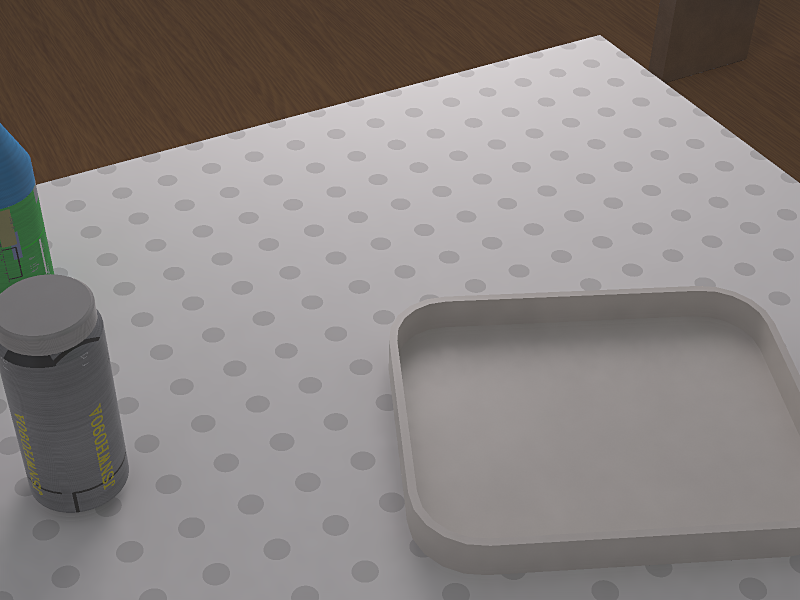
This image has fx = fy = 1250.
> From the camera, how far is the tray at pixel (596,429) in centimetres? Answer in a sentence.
From the viewpoint of this photo, the tray at pixel (596,429) is 84.0 cm away.
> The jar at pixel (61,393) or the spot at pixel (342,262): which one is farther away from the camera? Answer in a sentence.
Ranking the jar at pixel (61,393) and the spot at pixel (342,262) by depth, the farther comes out as the spot at pixel (342,262).
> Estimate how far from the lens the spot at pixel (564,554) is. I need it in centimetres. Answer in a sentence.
Seen from the camera, the spot at pixel (564,554) lies at a depth of 74.4 cm.
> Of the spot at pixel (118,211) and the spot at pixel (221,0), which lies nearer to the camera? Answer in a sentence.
Of the spot at pixel (118,211) and the spot at pixel (221,0), nearest the camera position is the spot at pixel (118,211).
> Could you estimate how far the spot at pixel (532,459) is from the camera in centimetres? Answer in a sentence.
From the look of it, the spot at pixel (532,459) is 81.8 cm from the camera.
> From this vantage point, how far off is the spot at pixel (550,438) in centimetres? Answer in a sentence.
The estimated depth of the spot at pixel (550,438) from the camera is 83.3 cm.
